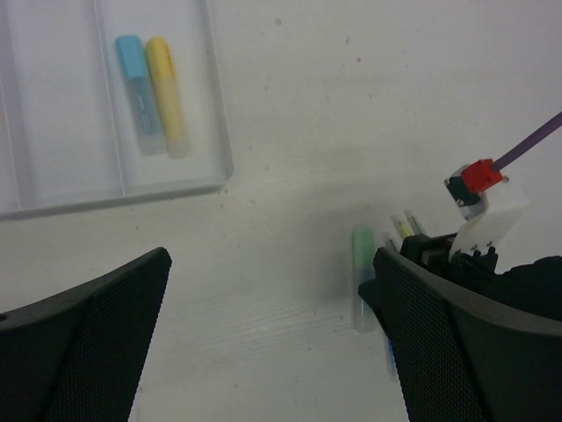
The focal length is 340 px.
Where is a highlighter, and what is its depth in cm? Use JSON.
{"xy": [161, 63], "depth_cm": 33.5}
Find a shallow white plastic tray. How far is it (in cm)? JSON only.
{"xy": [71, 156], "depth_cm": 31.8}
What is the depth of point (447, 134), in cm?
45.6
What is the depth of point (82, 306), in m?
0.088
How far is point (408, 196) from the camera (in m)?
0.431
